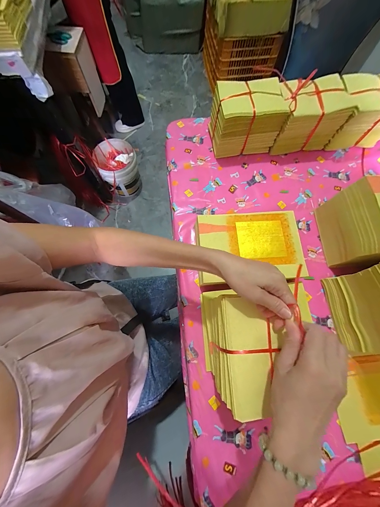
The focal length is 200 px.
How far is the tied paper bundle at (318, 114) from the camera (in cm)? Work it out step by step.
Edges: (338, 74), (271, 154)
True size ≈ 29.3 cm
Apparent size = sqrt((338 - 271)^2 + (154 - 74)^2) = 104 px
Depth = focal length * true size / apparent size = 200 * 29.3 / 104 = 56.3 cm
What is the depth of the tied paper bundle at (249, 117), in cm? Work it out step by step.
Edges: (210, 114), (290, 114)
True size ≈ 21.8 cm
Apparent size = 290 - 210 = 80 px
Depth = focal length * true size / apparent size = 200 * 21.8 / 80 = 54.5 cm
